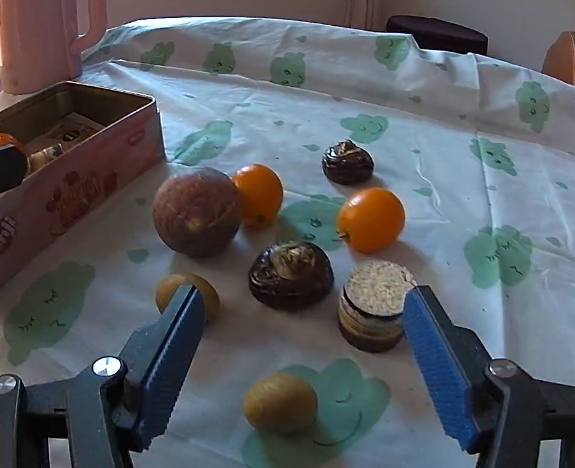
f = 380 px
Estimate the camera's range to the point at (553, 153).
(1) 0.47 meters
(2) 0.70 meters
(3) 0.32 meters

3

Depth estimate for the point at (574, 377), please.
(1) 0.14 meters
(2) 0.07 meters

1

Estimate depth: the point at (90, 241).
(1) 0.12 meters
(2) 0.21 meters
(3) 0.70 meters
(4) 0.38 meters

2

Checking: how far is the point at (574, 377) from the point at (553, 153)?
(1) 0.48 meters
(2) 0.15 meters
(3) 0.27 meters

3

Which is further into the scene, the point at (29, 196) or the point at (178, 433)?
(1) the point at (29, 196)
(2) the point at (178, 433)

1

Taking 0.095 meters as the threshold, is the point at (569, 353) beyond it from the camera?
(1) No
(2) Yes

2

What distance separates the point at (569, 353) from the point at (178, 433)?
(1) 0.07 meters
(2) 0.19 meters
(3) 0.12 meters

2

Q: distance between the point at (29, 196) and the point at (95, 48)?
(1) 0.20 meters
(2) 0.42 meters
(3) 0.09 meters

2

